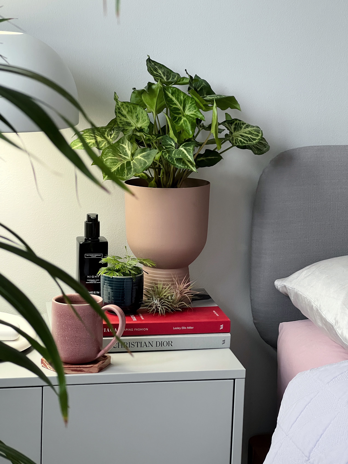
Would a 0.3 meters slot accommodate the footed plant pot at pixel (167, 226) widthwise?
yes

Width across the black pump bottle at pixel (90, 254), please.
approximately 0.051 meters

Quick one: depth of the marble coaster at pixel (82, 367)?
approximately 1.056 meters

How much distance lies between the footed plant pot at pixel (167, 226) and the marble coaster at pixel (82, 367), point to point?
approximately 0.284 meters

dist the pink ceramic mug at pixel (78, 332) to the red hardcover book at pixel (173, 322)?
approximately 0.178 meters

